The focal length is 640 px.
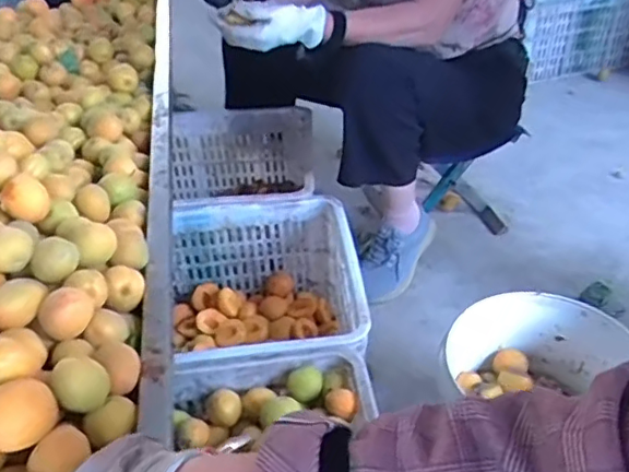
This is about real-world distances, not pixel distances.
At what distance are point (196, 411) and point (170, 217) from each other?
385 mm

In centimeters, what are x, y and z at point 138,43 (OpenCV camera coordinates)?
(-31.8, -34.8, 115.7)

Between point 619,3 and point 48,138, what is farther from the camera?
point 619,3

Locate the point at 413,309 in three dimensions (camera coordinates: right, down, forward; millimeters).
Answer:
(186, 139, 1205)

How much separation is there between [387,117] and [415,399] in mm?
471

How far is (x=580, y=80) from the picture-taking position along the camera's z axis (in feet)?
4.481

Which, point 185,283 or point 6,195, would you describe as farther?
point 185,283

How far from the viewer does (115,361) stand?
1.902ft

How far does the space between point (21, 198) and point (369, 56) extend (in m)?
0.537

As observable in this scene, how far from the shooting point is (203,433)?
0.794 m

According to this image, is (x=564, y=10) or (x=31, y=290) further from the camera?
(x=564, y=10)

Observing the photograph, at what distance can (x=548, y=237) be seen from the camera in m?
1.225

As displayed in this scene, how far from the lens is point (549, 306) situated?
0.872m

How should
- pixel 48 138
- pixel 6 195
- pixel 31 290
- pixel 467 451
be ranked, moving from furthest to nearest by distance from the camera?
pixel 48 138 > pixel 6 195 > pixel 31 290 > pixel 467 451

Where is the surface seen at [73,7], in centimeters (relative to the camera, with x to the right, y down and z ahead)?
(-53.9, -51.2, 143.4)

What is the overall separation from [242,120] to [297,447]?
3.431ft

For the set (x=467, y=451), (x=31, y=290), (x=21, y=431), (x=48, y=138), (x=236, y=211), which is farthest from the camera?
(x=236, y=211)

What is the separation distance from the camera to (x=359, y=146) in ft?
3.849

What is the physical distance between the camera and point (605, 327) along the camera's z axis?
851 mm

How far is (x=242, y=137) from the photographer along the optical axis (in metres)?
1.357

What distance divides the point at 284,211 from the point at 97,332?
0.538 m

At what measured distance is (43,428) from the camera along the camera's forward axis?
1.596 feet
